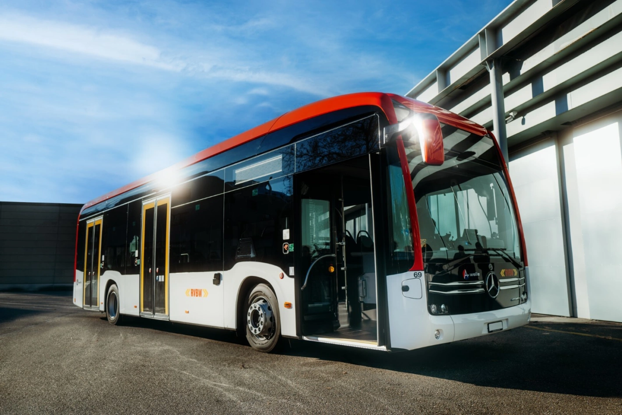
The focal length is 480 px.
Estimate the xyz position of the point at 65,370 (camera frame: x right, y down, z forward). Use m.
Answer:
(-3.07, 2.04, 5.97)

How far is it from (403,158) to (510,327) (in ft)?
8.03

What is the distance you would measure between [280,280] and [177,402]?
223cm

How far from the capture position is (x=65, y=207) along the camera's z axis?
105 ft

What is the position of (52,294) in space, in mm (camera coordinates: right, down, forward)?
(-14540, 4880, 26906)

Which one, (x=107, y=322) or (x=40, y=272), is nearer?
(x=107, y=322)

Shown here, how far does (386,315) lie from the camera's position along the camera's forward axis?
4977 mm

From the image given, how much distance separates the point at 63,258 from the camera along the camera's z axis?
103ft

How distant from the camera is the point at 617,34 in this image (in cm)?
916

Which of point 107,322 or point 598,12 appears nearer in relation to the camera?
point 598,12

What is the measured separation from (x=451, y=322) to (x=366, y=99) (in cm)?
265

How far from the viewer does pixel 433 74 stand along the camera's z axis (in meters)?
14.5

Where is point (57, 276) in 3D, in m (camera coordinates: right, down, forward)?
(-16.58, 4.52, 31.27)

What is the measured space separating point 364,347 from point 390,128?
2380mm

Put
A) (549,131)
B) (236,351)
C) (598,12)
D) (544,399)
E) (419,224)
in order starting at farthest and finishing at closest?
(549,131) > (598,12) > (236,351) > (419,224) > (544,399)

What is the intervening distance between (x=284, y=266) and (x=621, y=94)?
7.85 metres

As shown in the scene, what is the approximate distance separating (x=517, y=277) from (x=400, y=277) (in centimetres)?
199

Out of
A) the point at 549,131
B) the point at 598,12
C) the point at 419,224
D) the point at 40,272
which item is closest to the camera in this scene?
the point at 419,224

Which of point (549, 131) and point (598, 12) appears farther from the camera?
point (549, 131)

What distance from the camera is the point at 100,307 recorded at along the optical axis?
39.7 ft

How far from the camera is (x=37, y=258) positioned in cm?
3103

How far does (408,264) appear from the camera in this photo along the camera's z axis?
4922mm

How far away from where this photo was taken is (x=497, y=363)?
18.8ft
